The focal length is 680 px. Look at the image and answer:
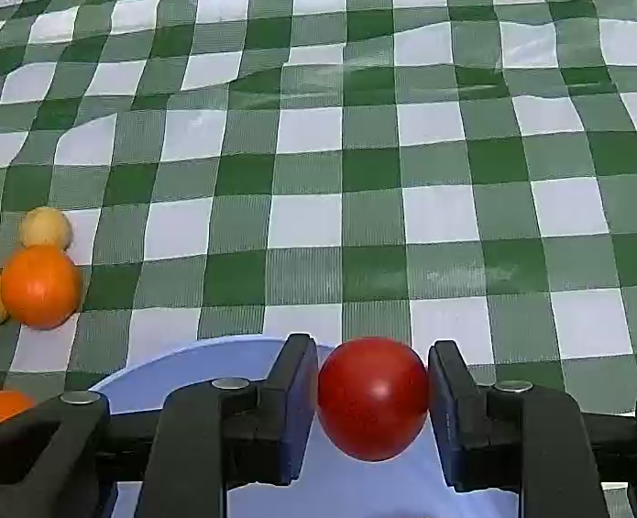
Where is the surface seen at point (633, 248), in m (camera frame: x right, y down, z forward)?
(0.144, -0.003, 0.291)

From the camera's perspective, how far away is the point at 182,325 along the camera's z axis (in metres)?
0.29

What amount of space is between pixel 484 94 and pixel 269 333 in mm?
171

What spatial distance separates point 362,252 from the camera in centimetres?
30.4

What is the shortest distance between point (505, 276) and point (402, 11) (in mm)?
186

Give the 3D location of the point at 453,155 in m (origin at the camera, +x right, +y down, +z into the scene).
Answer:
(0.066, -0.050, 0.329)

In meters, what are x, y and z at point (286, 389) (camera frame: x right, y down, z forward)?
(-0.005, 0.021, 0.111)

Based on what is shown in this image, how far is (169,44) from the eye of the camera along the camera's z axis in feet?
1.33

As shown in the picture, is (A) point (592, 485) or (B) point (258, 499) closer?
(A) point (592, 485)

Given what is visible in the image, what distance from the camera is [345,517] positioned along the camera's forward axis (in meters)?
0.24

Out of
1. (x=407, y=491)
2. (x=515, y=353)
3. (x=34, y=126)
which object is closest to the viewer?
(x=407, y=491)

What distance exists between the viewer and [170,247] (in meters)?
0.32

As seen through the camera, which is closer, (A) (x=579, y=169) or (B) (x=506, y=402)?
(B) (x=506, y=402)

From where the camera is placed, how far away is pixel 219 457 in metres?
0.08

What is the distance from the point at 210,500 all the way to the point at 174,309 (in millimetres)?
235

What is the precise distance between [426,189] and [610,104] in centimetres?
11.7

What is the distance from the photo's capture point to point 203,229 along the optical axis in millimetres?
321

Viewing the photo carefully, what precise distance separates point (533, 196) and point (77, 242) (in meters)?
0.22

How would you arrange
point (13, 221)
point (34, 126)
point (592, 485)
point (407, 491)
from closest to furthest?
1. point (592, 485)
2. point (407, 491)
3. point (13, 221)
4. point (34, 126)

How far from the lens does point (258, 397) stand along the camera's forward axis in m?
0.11

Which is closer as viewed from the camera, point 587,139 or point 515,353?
point 515,353

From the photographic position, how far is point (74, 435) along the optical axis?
0.09 meters

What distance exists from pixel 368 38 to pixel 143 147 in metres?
0.14
